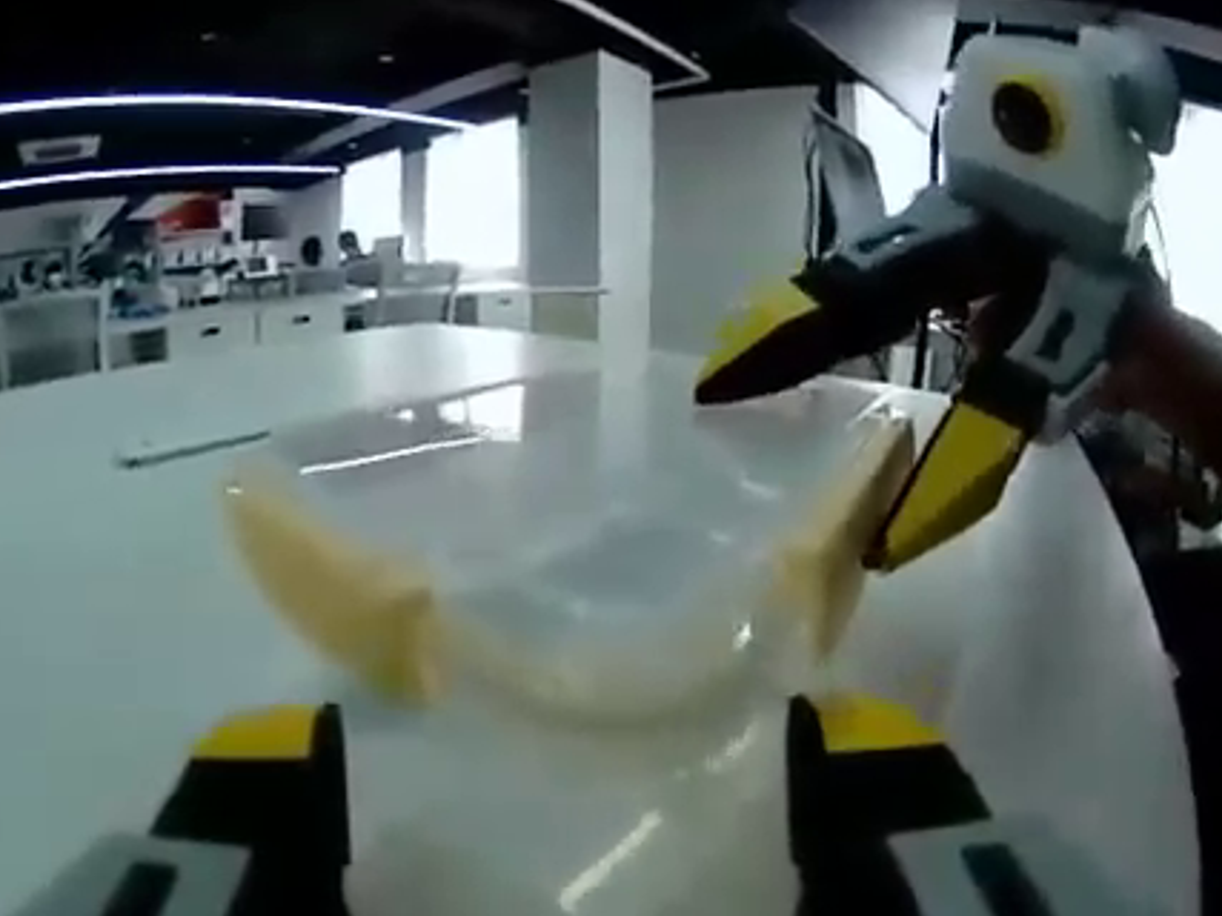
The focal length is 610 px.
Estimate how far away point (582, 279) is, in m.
4.689
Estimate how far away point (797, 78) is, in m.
4.376
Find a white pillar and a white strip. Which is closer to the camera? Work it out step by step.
White pillar: pixel (590, 101), depth ≈ 433.9 cm
White strip: pixel (216, 170), depth ≈ 548.9 cm
Compare the depths: 433.9 < 548.9
Closer: white pillar
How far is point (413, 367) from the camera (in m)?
0.736
